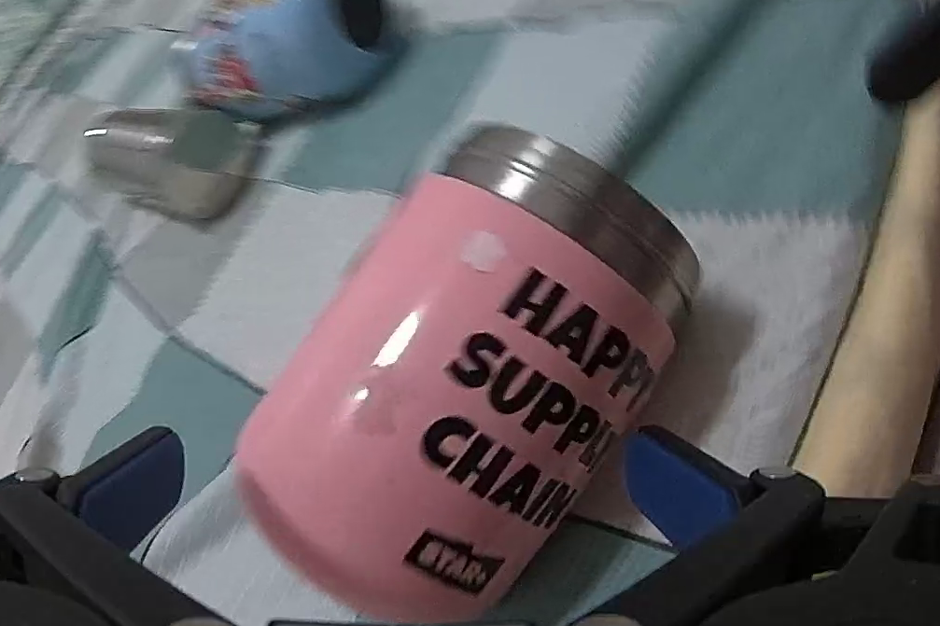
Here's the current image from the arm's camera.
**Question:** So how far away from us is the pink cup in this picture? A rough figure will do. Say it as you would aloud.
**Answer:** Five inches.

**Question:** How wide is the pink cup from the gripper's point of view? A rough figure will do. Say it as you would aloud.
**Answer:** Three inches.

